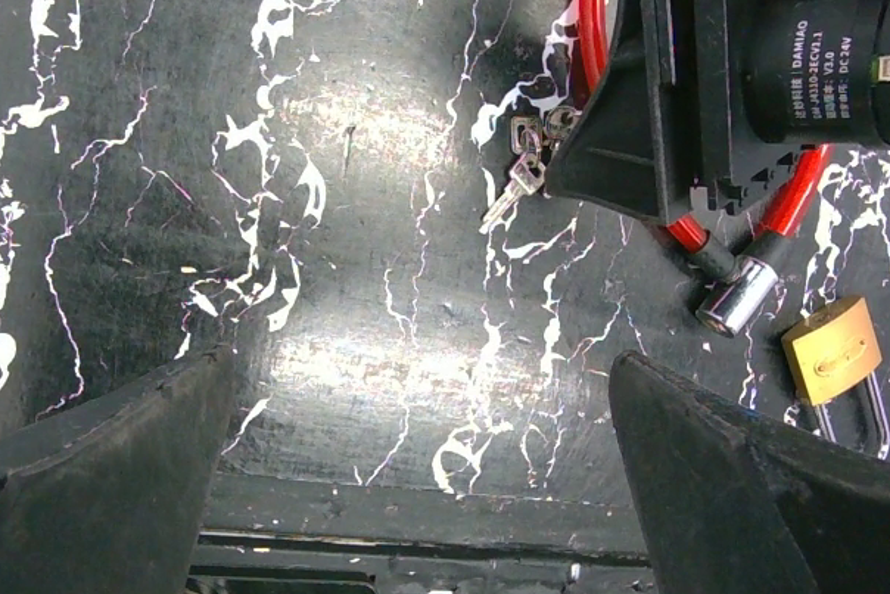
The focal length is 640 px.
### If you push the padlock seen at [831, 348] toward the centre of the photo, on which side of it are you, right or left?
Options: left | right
right

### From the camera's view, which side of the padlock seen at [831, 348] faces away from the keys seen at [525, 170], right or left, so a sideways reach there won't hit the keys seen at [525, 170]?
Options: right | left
right

